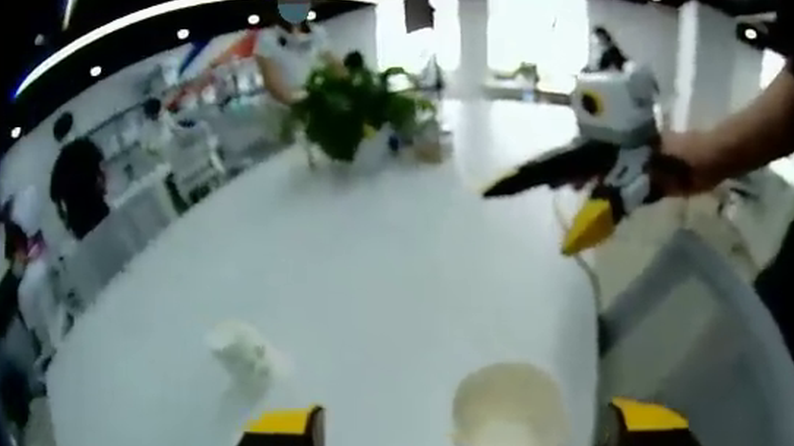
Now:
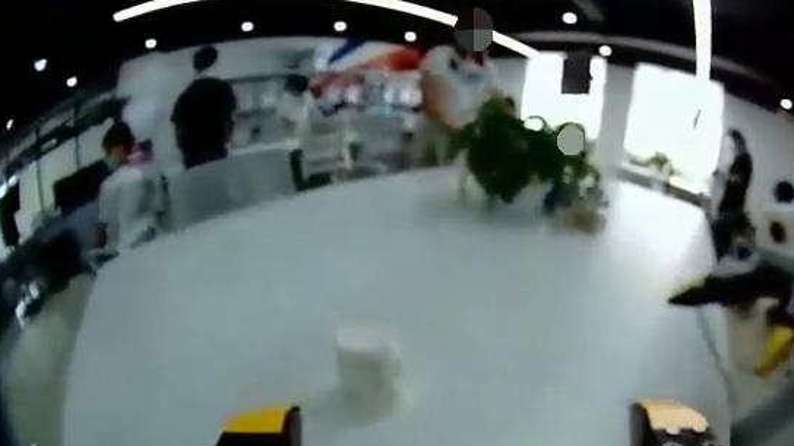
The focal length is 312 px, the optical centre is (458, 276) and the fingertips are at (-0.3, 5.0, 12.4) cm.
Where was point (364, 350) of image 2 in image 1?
[229, 345]
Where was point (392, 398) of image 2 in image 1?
[266, 375]
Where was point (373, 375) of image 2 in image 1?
[244, 362]
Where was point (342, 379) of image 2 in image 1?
[233, 374]
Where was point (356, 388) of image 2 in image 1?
[243, 377]
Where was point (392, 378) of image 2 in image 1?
[256, 360]
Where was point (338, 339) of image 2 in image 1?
[211, 344]
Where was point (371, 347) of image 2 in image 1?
[231, 342]
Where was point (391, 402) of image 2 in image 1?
[267, 379]
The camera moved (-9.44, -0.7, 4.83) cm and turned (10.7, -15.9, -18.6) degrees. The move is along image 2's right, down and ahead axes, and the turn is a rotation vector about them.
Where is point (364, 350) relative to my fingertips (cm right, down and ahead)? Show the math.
Same point in image 1: (229, 345)
Lens distortion: too large to triangulate
Depth by eye ≈ 23.1 cm
Right of the camera ≈ -7.3 cm
Down from the camera ≈ 5.7 cm
Offset = (right, down, depth) - fingertips = (-7.3, 5.7, 23.1) - (-0.3, 5.0, 12.4) = (-7.0, 0.7, 10.7) cm
If I closed now, would that point be between the fingertips? no
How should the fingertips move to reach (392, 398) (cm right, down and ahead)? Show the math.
Same point in image 1: (266, 375)
Lens distortion: too large to triangulate
Depth by eye ≈ 26.7 cm
Right of the camera ≈ -6.0 cm
Down from the camera ≈ 11.2 cm
Offset = (right, down, depth) - fingertips = (-6.0, 11.2, 26.7) - (-0.3, 5.0, 12.4) = (-5.7, 6.2, 14.3) cm
If I closed now, would that point be between the fingertips? no
